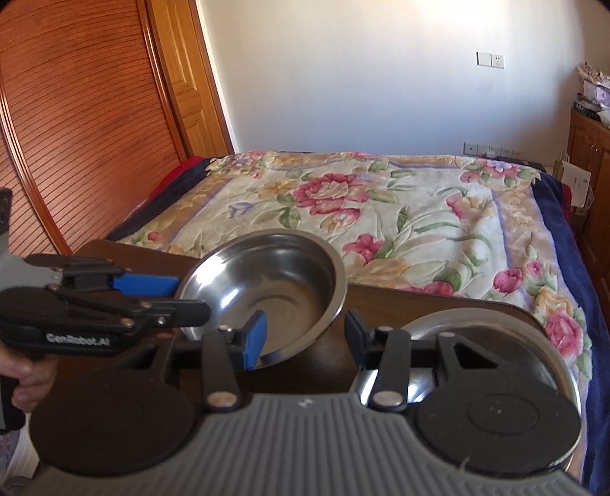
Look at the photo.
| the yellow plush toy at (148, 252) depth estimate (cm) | Can't see any yellow plush toy |
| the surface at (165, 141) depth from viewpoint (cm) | 105.0 |
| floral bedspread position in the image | (381, 198) |
